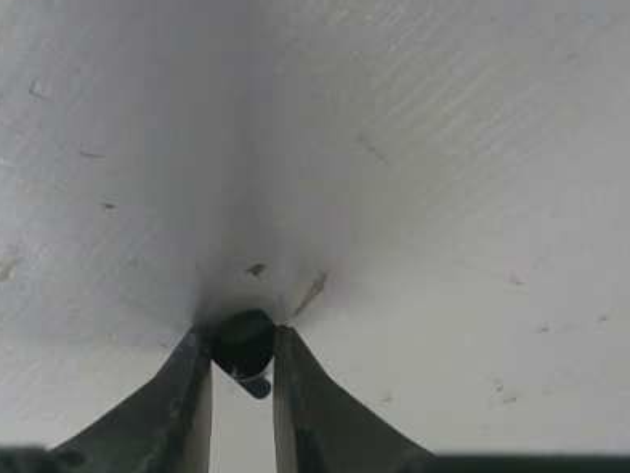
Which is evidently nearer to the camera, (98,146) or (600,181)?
(98,146)

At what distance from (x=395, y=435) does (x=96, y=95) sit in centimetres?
6.9

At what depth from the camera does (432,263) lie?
14.6cm

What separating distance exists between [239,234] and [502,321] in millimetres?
80

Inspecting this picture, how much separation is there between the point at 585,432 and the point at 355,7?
0.620ft

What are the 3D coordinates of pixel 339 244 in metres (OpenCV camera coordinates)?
(0.005, 0.002, 0.136)

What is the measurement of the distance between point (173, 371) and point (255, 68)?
0.174 ft

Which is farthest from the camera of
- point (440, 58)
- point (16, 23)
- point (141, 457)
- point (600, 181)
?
point (600, 181)

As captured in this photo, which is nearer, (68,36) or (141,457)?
(141,457)

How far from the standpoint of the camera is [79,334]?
13.8 centimetres

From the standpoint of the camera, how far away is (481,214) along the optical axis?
0.453 ft

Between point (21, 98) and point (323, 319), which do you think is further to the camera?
point (323, 319)

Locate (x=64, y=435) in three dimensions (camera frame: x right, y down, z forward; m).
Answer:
(-0.070, 0.056, 0.166)

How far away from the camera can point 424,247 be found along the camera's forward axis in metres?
0.142

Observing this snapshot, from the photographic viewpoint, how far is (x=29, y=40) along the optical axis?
0.297 feet

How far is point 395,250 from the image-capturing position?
141mm

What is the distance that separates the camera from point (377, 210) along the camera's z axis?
131mm

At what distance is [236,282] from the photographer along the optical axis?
13.7 centimetres

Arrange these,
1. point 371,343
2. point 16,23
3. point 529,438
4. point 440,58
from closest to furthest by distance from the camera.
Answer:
point 16,23 → point 440,58 → point 371,343 → point 529,438

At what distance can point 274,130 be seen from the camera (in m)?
0.112

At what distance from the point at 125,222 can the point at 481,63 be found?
0.071 meters

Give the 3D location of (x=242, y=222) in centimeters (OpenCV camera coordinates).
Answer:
(-1.5, -0.3, 12.5)
